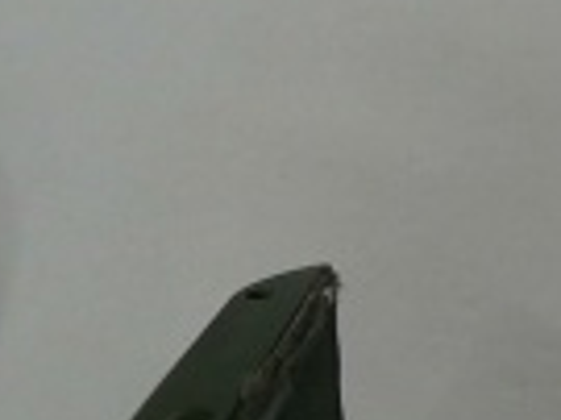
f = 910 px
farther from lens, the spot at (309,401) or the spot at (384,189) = spot at (384,189)
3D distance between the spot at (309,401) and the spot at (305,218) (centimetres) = 6.4
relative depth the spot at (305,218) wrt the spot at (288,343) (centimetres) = 6.5
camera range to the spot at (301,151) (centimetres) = 15.1
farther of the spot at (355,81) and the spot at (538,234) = spot at (355,81)
